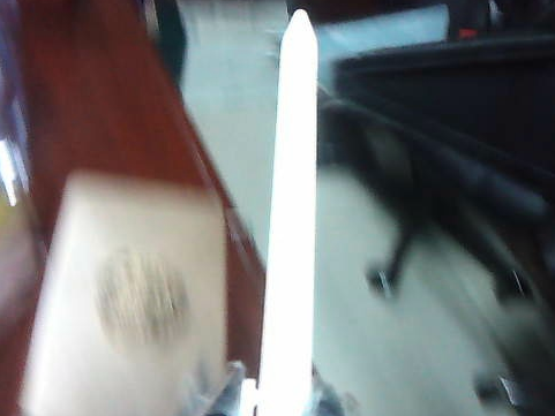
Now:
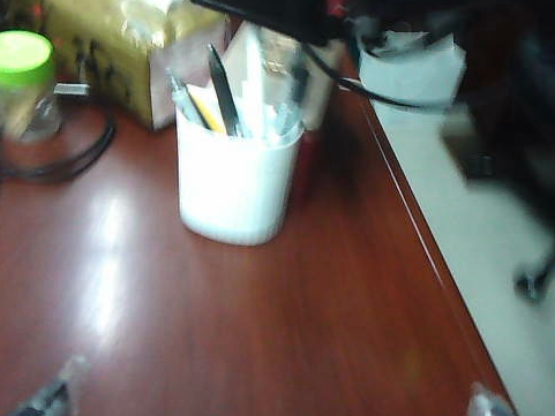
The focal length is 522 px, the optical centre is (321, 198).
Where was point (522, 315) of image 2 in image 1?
[378, 315]
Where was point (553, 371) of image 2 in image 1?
[410, 369]
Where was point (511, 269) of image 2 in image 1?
[363, 267]
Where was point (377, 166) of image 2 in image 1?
hidden
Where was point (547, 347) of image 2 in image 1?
[403, 345]
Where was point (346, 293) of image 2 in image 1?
out of view
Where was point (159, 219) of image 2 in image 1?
out of view
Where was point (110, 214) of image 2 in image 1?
out of view
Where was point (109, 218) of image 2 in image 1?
out of view
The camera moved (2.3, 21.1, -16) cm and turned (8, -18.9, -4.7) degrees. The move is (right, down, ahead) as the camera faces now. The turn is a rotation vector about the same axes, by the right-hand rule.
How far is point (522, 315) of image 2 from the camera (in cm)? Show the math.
Same point in image 1: (378, 315)
Lens distortion: small
Without the rotation = (378, 315) rotated by (-8, 18.9, 4.7) degrees = (558, 424)
Shift in y = 424 - 315 = 109 px
Pixels from centre = 424 - 198 = 226 px
Depth = (focal length * move down - pixels from centre * move ahead) / shift = (522 * 21.1 - 226 * (-16)) / 109 = (11014.2 - (-3616)) / 109 = 14630.2 / 109 = 134.2 cm
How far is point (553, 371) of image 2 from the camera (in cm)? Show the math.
Same point in image 1: (410, 369)
Lens distortion: small
Without the rotation = (410, 369) rotated by (-8, 18.9, 4.7) degrees = (597, 498)
Shift in y = 498 - 371 = 127 px
Pixels from centre = 498 - 198 = 300 px
Depth = (focal length * move down - pixels from centre * move ahead) / shift = (522 * 21.1 - 300 * (-16)) / 127 = (11014.2 - (-4800)) / 127 = 15814.2 / 127 = 124.5 cm
